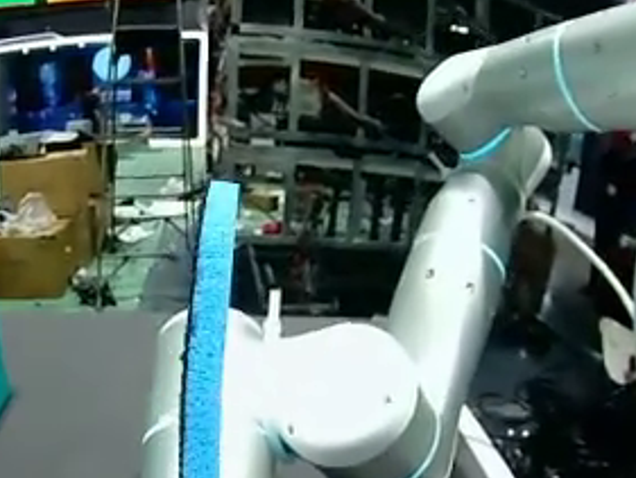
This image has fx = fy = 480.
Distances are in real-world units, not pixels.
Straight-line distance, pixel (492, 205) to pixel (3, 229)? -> 2.636 meters
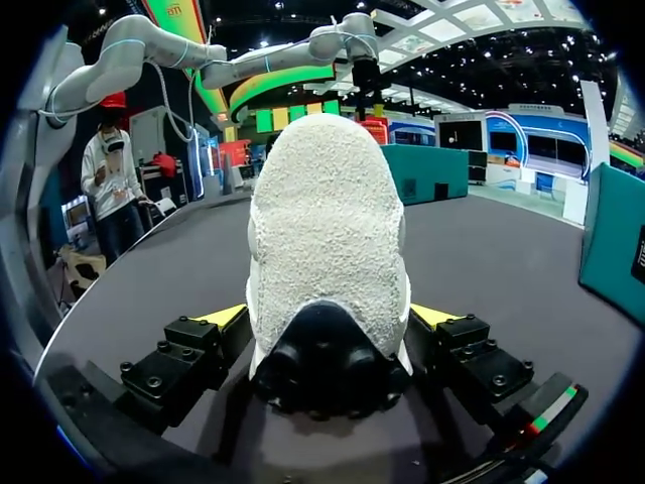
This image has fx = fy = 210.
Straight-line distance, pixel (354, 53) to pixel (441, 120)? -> 8.415 meters
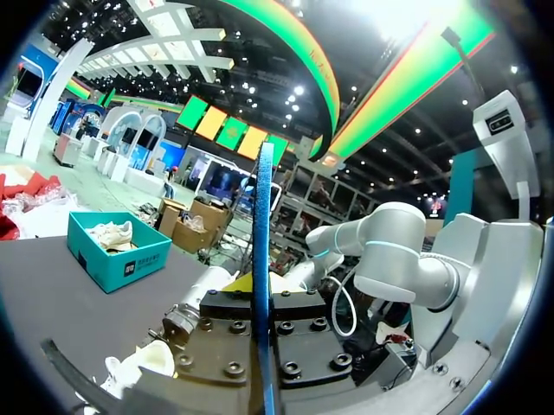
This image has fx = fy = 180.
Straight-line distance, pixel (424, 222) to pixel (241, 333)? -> 0.347 meters
